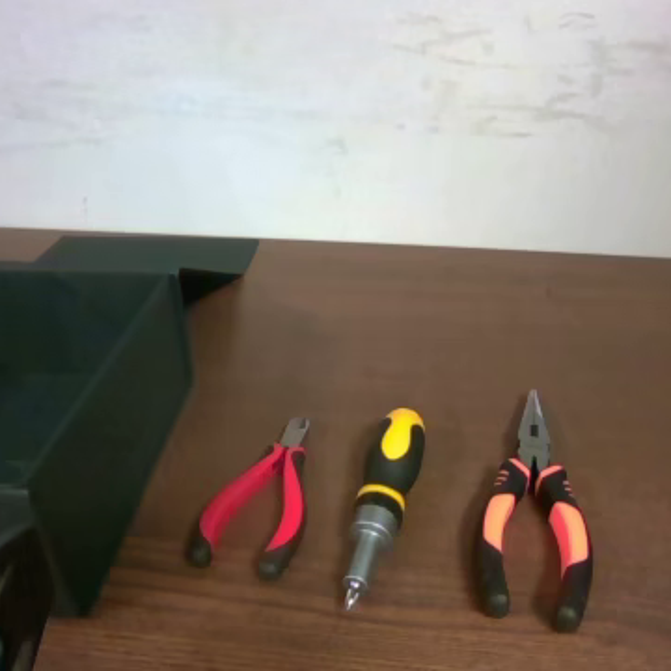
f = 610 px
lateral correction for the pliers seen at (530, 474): right
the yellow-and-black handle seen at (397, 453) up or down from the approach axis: down
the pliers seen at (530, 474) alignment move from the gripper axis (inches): right 3.3, down 5.2
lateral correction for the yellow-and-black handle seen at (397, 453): right
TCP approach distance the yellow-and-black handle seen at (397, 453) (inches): 7.4
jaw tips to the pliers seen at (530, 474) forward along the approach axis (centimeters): 19.1
